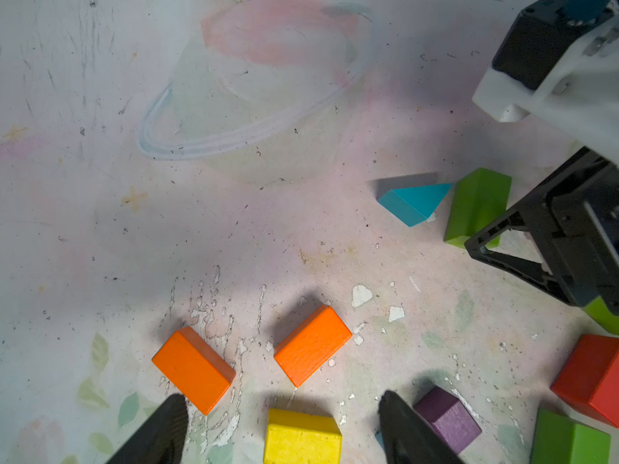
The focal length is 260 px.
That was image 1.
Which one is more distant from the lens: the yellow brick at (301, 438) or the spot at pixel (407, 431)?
The yellow brick at (301, 438)

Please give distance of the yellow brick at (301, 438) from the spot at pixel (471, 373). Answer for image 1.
6.3 inches

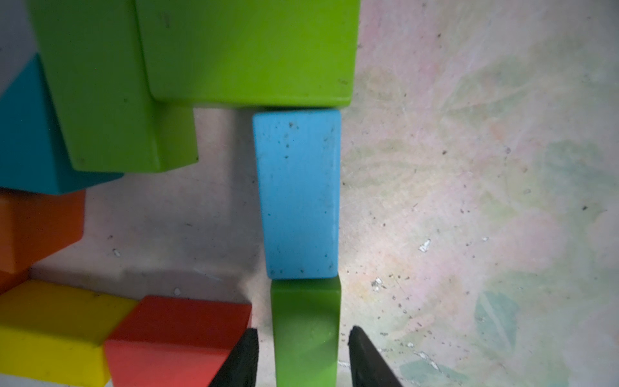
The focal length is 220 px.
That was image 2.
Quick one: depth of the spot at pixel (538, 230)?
4.3 inches

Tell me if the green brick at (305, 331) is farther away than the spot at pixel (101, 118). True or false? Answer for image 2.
True

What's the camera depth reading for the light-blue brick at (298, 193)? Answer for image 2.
2.9 inches

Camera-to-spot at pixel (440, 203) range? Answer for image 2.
4.1 inches

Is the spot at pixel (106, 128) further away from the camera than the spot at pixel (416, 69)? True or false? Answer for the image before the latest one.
False

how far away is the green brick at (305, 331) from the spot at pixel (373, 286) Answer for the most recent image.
1.9 inches

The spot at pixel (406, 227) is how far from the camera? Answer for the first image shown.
10.2 inches

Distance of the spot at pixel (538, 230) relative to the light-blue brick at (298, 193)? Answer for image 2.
5.0 inches

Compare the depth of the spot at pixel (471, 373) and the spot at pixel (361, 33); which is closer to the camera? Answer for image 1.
The spot at pixel (471, 373)

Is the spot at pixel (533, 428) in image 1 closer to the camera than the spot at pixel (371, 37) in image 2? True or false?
False

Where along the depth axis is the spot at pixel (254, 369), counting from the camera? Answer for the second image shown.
3.4 inches

